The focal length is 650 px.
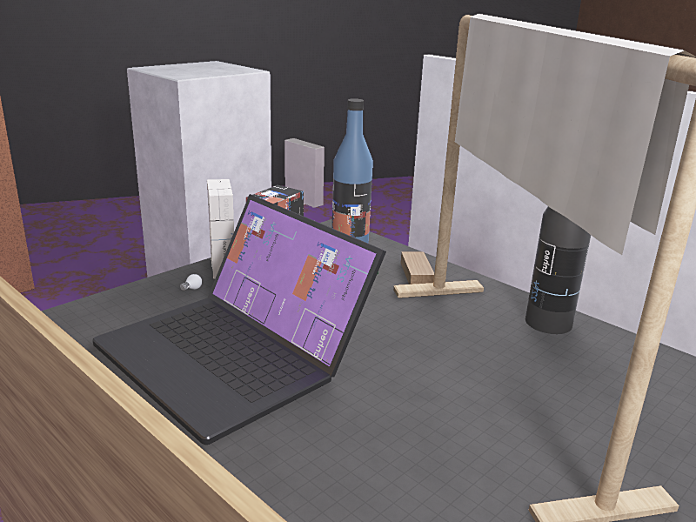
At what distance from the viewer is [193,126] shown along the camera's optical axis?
2287mm

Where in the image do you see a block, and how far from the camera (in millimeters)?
[417,267], 1206 millimeters

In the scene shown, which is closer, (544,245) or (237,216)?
(544,245)

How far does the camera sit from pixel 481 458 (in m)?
0.77

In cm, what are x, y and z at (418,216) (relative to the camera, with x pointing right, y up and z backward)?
(18.6, 11.8, -171.2)

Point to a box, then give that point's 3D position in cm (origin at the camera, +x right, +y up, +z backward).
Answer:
(219, 220), at (-22.5, 7.1, -114.3)

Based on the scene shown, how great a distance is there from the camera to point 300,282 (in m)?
0.97

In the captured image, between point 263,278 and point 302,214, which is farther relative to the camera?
point 302,214

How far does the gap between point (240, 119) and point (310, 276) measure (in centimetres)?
159.8

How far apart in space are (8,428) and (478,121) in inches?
31.34

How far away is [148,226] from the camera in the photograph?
262.1 cm

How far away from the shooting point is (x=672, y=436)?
0.82 metres

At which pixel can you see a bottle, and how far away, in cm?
(557,274), 100.7 cm

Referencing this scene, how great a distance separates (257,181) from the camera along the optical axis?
2.57m

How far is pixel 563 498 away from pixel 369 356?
34.6 centimetres

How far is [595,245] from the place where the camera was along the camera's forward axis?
138.7 cm

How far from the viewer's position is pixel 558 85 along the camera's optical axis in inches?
28.30

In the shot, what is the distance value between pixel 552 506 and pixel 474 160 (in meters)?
0.99

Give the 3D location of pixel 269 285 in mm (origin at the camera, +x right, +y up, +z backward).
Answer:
(-122, -38, -1010)

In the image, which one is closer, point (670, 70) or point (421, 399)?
point (670, 70)
